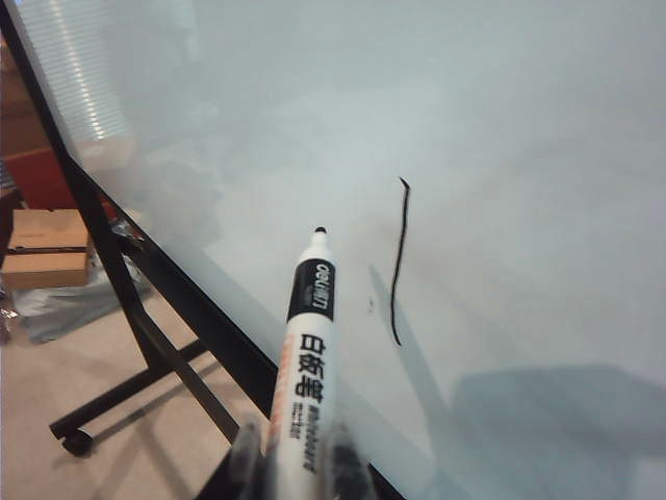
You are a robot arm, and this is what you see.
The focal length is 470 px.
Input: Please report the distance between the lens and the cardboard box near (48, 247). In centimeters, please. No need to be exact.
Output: 168
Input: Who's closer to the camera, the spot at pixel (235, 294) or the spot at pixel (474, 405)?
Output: spot at pixel (474, 405)
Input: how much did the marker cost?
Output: Can't tell from the photo.
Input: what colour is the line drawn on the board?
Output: Black.
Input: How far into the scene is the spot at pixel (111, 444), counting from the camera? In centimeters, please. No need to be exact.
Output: 126
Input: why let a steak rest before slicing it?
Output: Resting helps the meat keep more of its juices when it's cut.
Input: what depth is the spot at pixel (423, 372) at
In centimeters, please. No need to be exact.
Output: 26
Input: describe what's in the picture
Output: A gripper holds a marker in front of a whiteboard on a wheeled stand with one wavy line drawn on it, and boxes sit on the floor at the left.
